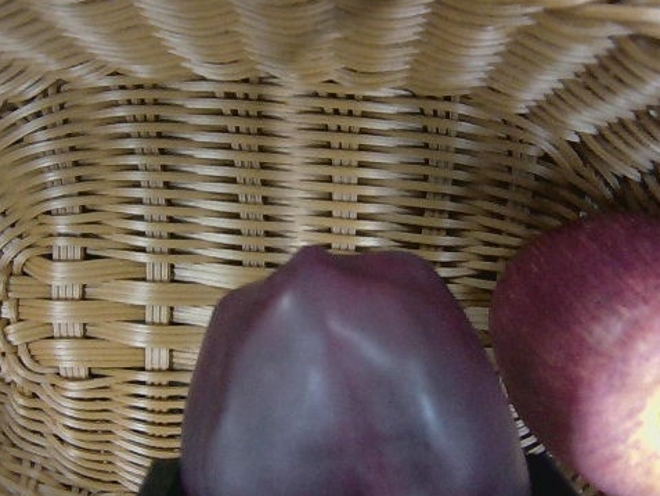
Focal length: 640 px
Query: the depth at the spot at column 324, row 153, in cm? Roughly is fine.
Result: 22
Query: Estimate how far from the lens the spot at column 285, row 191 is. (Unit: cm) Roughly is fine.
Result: 22
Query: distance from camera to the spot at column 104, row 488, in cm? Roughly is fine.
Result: 25
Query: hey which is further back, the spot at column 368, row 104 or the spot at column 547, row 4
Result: spot at column 368, row 104
